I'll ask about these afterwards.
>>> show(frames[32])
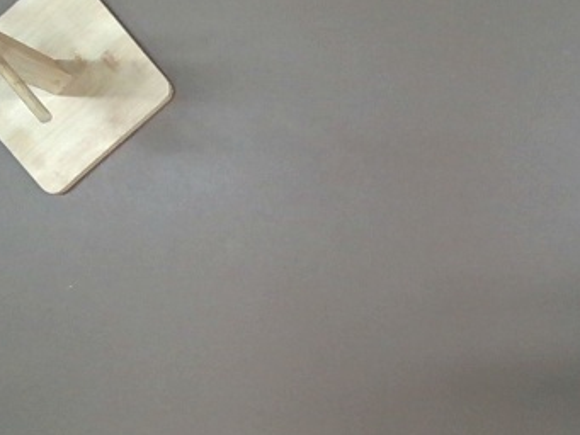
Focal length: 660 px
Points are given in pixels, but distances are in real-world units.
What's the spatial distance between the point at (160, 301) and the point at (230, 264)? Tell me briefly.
About 7.9 cm apart.
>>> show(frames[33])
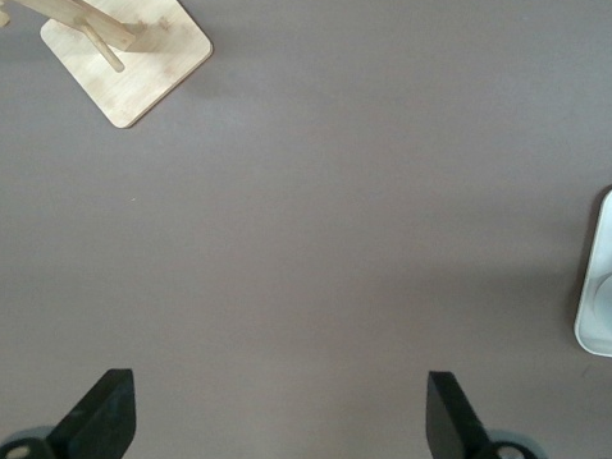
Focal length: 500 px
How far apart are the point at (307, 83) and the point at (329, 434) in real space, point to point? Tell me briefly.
About 46.4 cm, straight-line.
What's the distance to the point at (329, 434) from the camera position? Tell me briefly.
About 67.7 cm.
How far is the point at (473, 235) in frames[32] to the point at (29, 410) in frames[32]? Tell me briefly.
Just about 47.9 cm.
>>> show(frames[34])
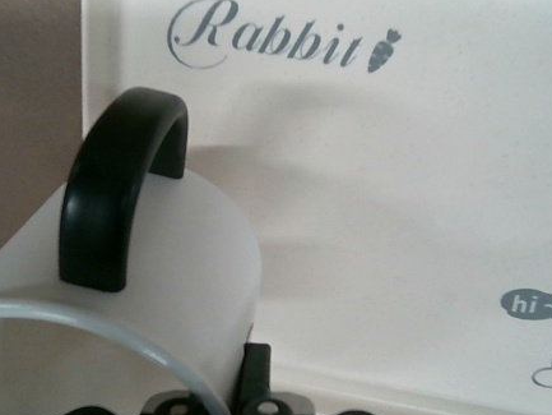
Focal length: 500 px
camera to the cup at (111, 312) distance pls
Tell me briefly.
10.8 cm, roughly.
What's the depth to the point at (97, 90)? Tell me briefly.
Estimated at 20.0 cm.
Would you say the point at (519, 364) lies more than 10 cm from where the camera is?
Yes.
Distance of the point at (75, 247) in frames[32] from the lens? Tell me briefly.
67.5 cm.
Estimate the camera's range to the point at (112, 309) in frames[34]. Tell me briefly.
It's about 10.9 cm away.
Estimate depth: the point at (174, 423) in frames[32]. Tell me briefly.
That's 66.3 cm.
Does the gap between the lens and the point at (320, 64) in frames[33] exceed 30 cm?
Yes.
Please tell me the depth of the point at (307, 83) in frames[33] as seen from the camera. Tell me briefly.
Roughly 60.6 cm from the viewpoint.
